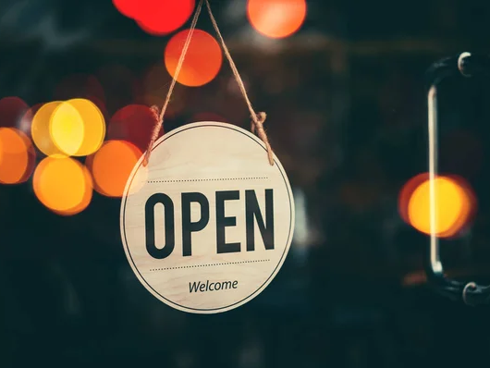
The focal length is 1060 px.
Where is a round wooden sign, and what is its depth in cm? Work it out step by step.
Position in the image: (207, 218)
Edges: (194, 311), (220, 124)
Apparent size = √((220 − 194)² + (311 − 124)²) = 189 px
Real size ≈ 20.3 cm
Distance from the camera = focal length × real size / apparent size = 1060 × 20.3 / 189 = 113.9 cm
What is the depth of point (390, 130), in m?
1.213
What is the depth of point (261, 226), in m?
1.158
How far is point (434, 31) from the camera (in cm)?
123.4
